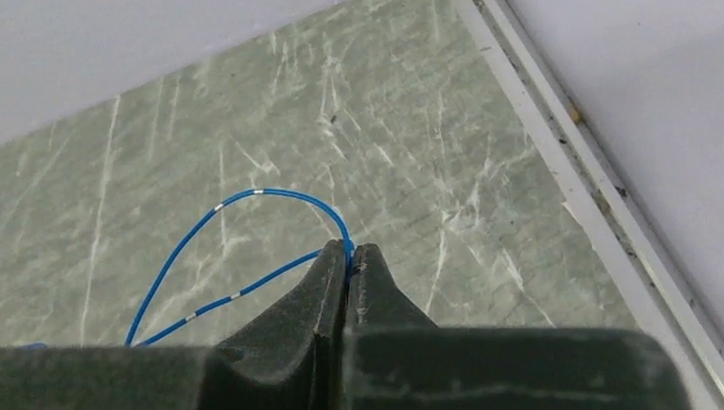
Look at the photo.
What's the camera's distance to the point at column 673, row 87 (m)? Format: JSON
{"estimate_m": 0.314}
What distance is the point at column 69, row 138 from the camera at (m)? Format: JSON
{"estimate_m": 0.521}
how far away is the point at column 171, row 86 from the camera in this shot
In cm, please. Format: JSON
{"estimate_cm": 52.0}
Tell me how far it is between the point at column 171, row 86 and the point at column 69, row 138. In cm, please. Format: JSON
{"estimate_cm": 10.9}
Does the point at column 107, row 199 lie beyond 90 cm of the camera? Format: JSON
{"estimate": false}
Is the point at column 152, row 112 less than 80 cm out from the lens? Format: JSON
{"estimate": true}
